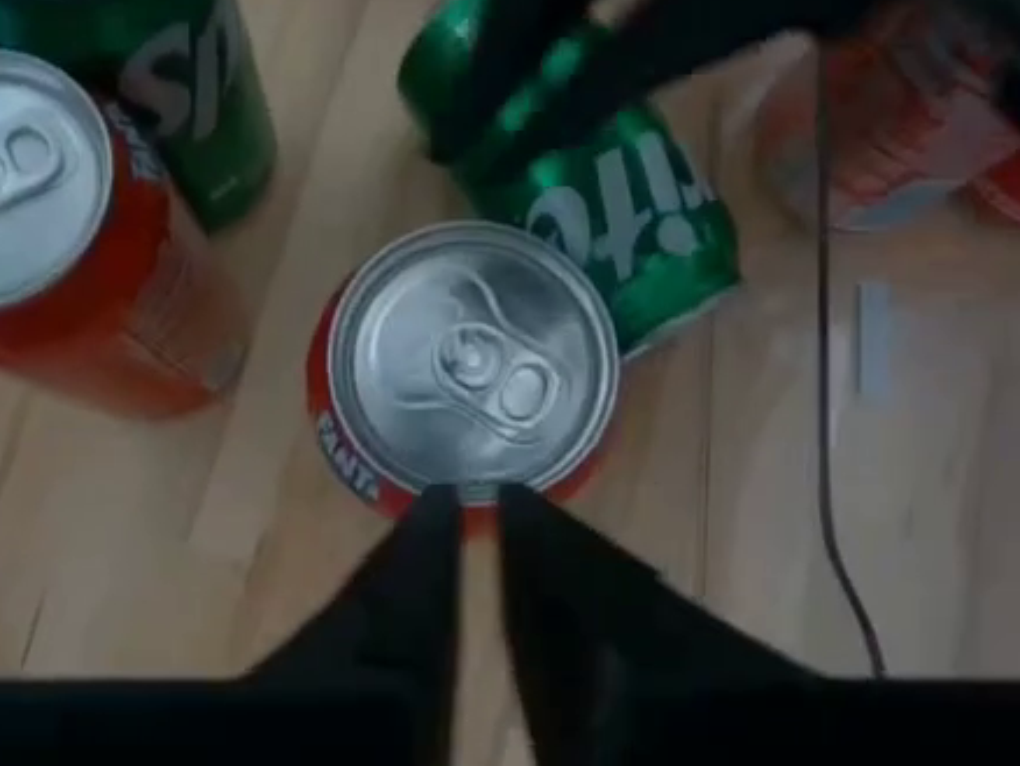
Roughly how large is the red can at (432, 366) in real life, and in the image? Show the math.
Real size: about 5.8 cm
Endpoints: (308, 377), (616, 350)
Apparent size = sqrt((616 - 308)^2 + (377 - 350)^2) = 309 px
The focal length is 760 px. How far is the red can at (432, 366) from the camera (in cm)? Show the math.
Distance = focal length * real size / apparent size = 760 * 5.8 / 309 = 14.3 cm
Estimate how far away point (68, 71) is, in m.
0.17
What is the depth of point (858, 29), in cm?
11.6
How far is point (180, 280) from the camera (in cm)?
18.0
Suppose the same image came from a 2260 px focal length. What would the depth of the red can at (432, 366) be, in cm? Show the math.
Distance = focal length * real size / apparent size = 2260 * 5.8 / 309 = 42.4 cm
